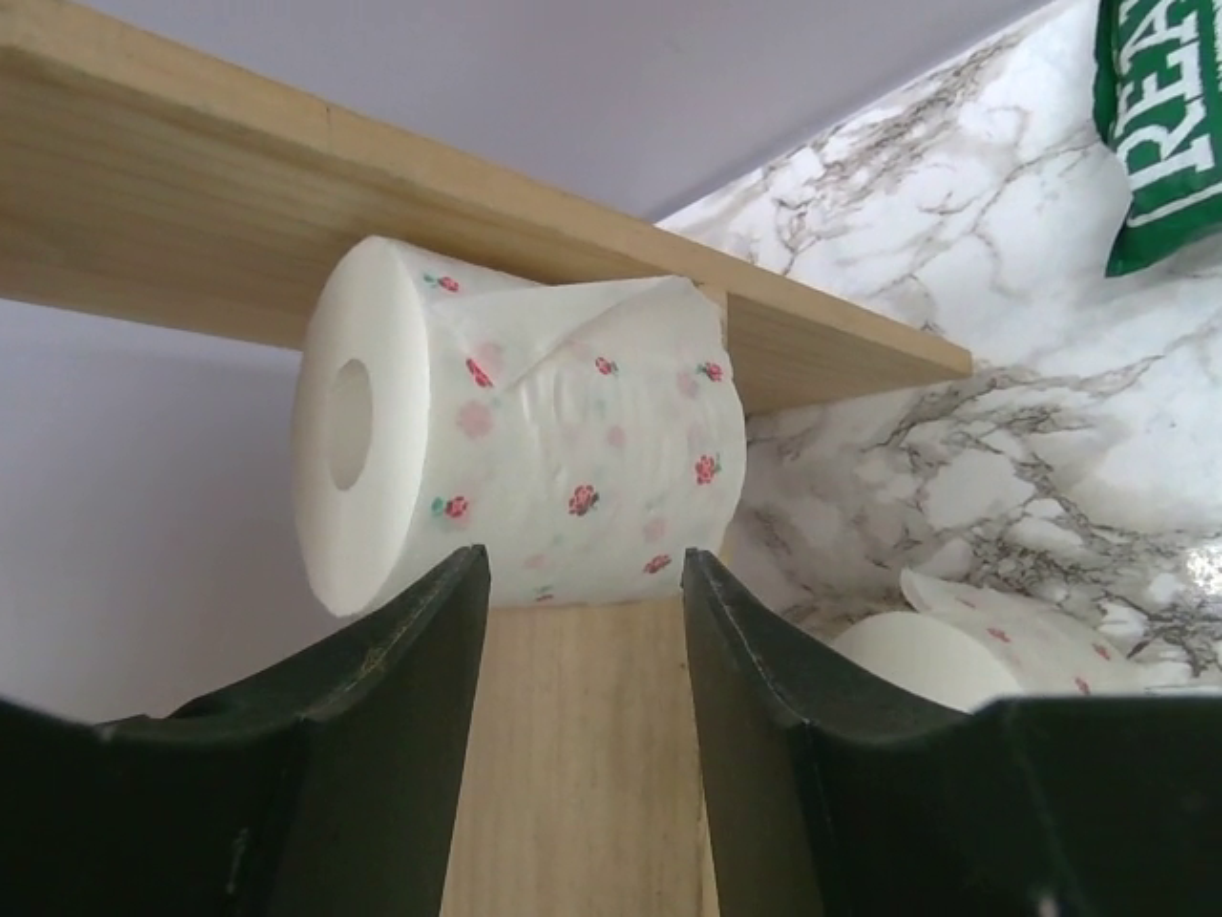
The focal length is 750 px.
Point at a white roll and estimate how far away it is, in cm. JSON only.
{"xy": [545, 425], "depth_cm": 20.1}
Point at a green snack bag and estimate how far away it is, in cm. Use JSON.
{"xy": [1156, 46], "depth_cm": 30.4}
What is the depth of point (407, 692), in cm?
8.8
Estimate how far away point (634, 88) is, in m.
0.47
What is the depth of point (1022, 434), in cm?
38.6
